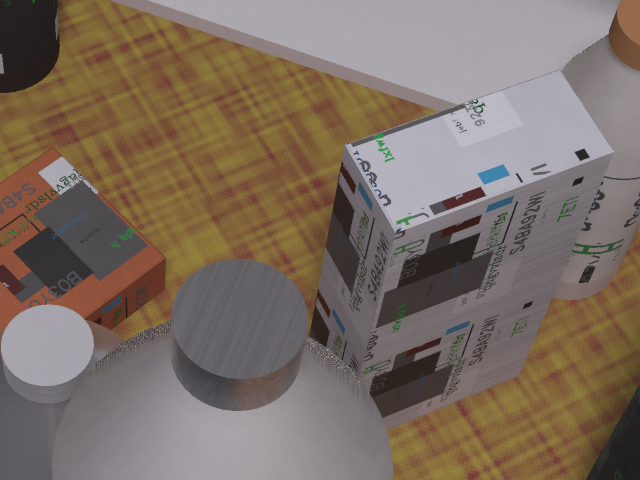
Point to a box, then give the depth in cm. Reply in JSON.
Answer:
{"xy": [71, 247], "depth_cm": 70.2}

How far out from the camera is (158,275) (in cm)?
71.2

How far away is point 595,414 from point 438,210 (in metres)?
0.20

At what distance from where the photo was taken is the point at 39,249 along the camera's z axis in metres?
0.70

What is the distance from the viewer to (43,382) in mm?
545

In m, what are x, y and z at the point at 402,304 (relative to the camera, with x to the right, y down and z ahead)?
(0.029, 0.023, 0.602)

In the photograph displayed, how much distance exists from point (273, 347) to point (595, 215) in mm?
341

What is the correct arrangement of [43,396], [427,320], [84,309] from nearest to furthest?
[43,396] → [427,320] → [84,309]

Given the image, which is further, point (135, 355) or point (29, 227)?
point (29, 227)

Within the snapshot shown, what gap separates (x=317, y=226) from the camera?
0.75 metres

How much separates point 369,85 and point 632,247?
0.470ft

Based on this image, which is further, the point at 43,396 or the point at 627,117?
the point at 627,117

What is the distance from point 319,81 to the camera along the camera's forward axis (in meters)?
0.79

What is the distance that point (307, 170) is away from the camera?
0.77 metres

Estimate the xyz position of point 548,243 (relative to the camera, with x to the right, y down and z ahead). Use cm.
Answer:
(8.3, 0.1, 61.6)

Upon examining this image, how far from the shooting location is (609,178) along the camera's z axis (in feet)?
2.17

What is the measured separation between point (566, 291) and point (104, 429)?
0.36m

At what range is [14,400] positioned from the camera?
561 millimetres
